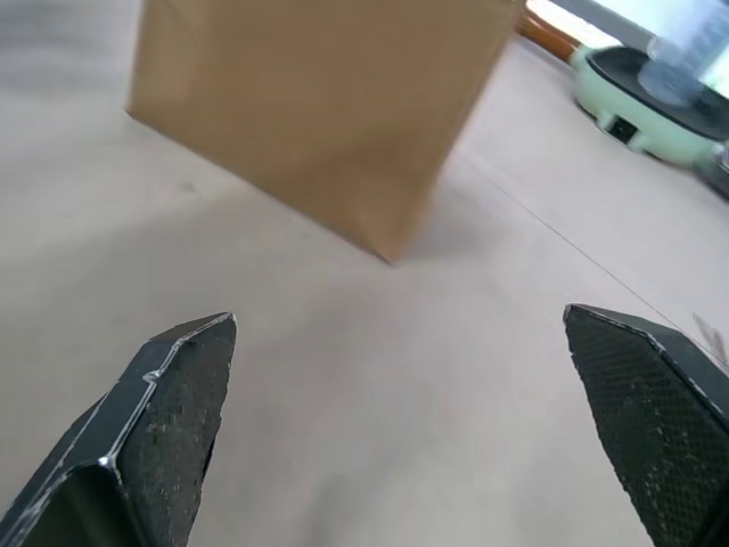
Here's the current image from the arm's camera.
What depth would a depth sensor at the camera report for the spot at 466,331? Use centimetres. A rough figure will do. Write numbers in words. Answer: Twenty-three centimetres
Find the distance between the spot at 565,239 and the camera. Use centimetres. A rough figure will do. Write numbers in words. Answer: Thirty-two centimetres
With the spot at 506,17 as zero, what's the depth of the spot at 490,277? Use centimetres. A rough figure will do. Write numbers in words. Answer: Nine centimetres
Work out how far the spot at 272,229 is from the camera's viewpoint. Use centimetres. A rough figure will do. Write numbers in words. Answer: Twenty-five centimetres
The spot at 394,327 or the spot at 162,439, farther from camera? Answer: The spot at 394,327
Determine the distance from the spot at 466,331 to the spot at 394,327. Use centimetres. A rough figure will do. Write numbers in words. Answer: Four centimetres
